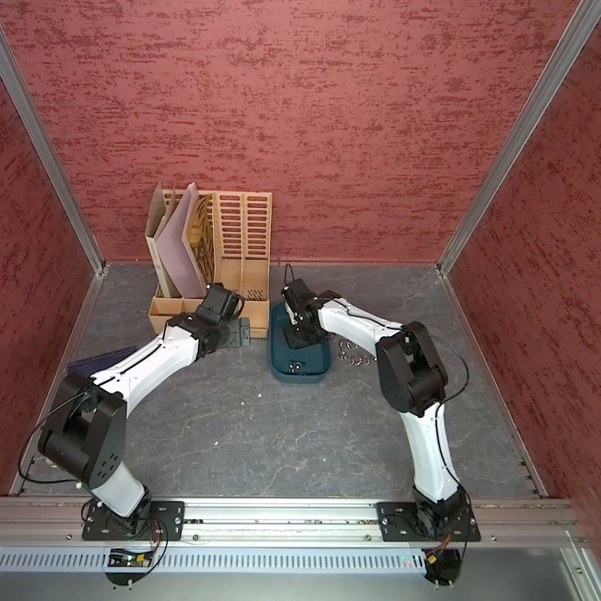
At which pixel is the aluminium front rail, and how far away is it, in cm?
(208, 520), 77.7 cm
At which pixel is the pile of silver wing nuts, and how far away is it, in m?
(292, 366), 0.979 m
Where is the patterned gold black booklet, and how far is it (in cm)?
(202, 234), 103.3 cm
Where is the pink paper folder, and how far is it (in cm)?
(184, 271), 102.4 cm
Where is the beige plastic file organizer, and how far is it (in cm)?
(229, 235), 117.8 cm
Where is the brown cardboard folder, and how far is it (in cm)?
(160, 208), 98.5 cm
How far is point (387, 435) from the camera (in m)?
0.877
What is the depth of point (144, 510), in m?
0.667
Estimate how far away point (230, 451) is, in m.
0.850
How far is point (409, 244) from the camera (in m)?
1.208
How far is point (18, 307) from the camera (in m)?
0.862
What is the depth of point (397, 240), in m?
1.194
